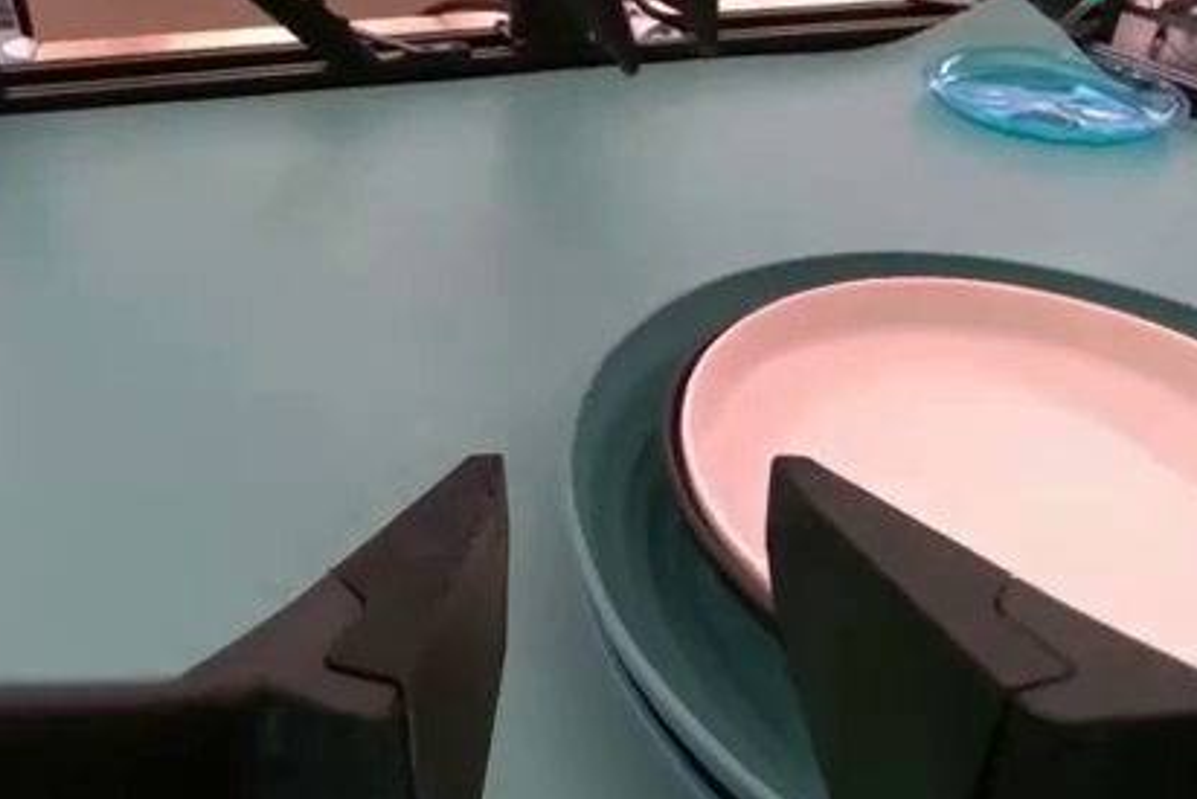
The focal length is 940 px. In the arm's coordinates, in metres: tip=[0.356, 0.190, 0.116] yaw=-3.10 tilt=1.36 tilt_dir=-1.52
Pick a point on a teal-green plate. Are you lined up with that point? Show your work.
Teal-green plate: pixel (692, 643)
Spot straight below the gripper: below the image
Gap right in the image ≈ 0.018 m
Gap up in the image ≈ 0.061 m
Image right, in the arm's axes = (cos(yaw), sin(yaw)) = (cos(-3.10), sin(-3.10)) = (-0.999, -0.042)
Image up, in the arm's axes = (-sin(yaw), cos(yaw)) = (0.042, -0.999)
Move = gap right × image right + gap up × image up = 0.018 × (-0.999, -0.042) + 0.061 × (0.042, -0.999) = (-0.015, -0.062) m
Target = tip + move = (0.356, 0.190) + (-0.015, -0.062) = (0.341, 0.128) m
Distance to move = √((-0.015)² + (-0.062)²) = 0.064 m
Lined up (within 0.02 m)? 0.064 ≥ 0.02, so no
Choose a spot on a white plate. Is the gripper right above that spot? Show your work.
White plate: pixel (1082, 440)
Spot straight below the gripper: below the image
Gap right in the image ≈ 0.158 m
Gap up in the image ≈ 0.162 m
Image right, in the arm's axes = (cos(yaw), sin(yaw)) = (cos(-3.10), sin(-3.10)) = (-0.999, -0.042)
Image up, in the arm's axes = (-sin(yaw), cos(yaw)) = (0.042, -0.999)
Move = gap right × image right + gap up × image up = 0.158 × (-0.999, -0.042) + 0.162 × (0.042, -0.999) = (-0.151, -0.168) m
Target = tip + move = (0.356, 0.190) + (-0.151, -0.168) = (0.205, 0.022) m
Distance to move = √((-0.151)² + (-0.168)²) = 0.226 m
Lined up (within 0.02 m)? 0.226 ≥ 0.02, so no
